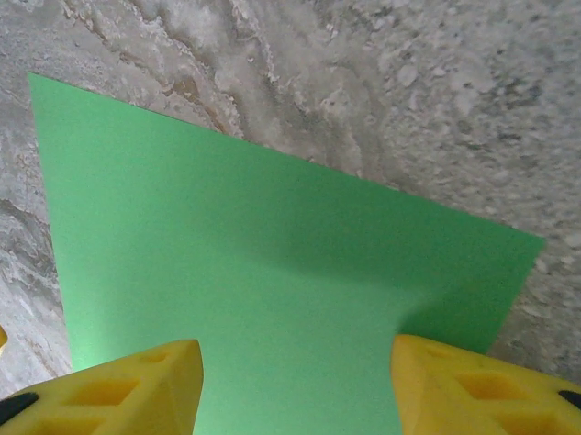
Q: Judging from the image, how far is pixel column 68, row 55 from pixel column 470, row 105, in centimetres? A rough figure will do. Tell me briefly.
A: 14 cm
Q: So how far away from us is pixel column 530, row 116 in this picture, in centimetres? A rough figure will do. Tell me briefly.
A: Looks like 7 cm.
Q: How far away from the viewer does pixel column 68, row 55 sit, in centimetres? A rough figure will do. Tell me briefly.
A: Looks like 13 cm.
